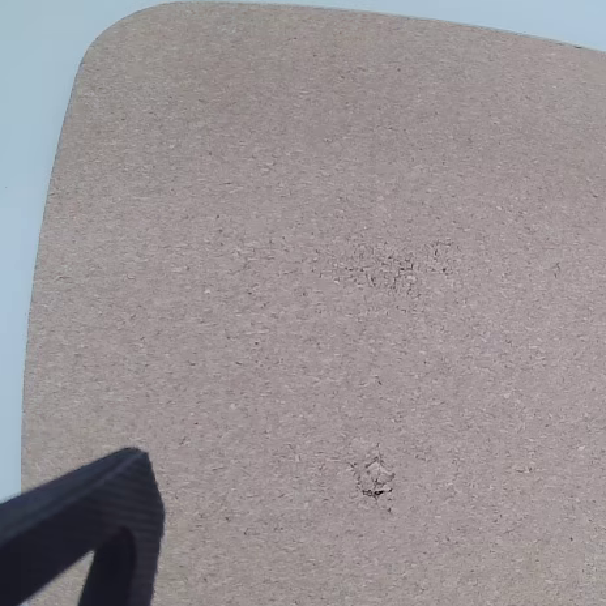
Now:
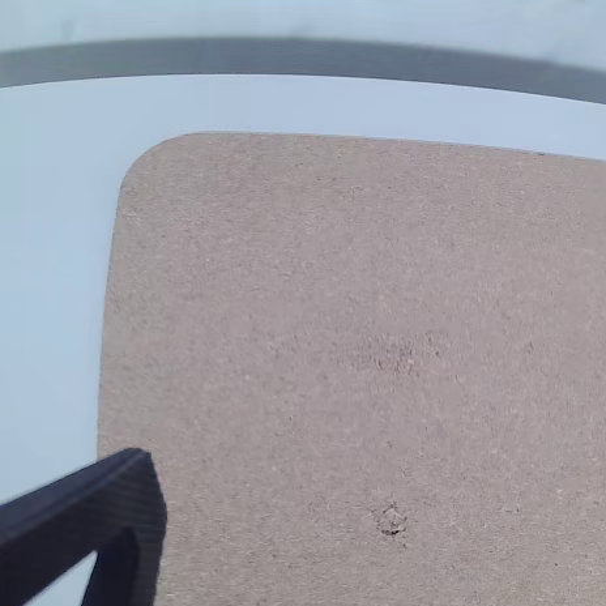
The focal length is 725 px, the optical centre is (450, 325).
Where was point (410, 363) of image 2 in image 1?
[411, 280]
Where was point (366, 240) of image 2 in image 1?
[365, 129]
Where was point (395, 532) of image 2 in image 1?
[378, 492]
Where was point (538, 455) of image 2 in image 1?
[559, 403]
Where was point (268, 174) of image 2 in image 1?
[253, 48]
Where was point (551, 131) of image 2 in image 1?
[590, 24]
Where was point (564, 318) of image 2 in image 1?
[598, 237]
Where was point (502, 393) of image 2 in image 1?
[519, 324]
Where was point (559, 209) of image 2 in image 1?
[596, 110]
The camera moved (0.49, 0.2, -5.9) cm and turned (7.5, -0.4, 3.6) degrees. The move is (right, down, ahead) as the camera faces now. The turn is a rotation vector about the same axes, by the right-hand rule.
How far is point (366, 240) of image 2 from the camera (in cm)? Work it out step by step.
Same point in image 1: (365, 129)
Lens distortion: too large to triangulate
Depth by eye ≈ 32.8 cm
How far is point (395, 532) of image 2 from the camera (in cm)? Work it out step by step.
Same point in image 1: (378, 492)
Lens distortion: too large to triangulate
Depth by eye ≈ 27.6 cm
